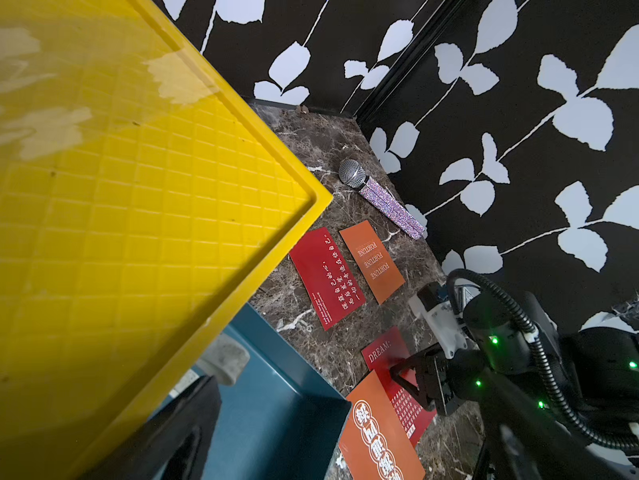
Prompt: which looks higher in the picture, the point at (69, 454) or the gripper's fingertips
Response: The gripper's fingertips are higher in the picture.

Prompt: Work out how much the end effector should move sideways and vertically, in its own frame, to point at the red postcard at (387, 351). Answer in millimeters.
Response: Shift 69 millimeters right and 266 millimeters down.

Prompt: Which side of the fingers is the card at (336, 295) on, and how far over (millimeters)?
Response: 12 millimeters left, approximately.

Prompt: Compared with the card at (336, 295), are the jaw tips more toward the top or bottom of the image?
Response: The jaw tips are nearer the bottom of the image than the card at (336, 295).

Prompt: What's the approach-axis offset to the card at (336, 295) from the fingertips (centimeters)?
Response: The card at (336, 295) is 27.3 centimeters ahead.

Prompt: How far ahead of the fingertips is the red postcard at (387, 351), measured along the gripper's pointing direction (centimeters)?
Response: About 24.3 centimeters, forward only.

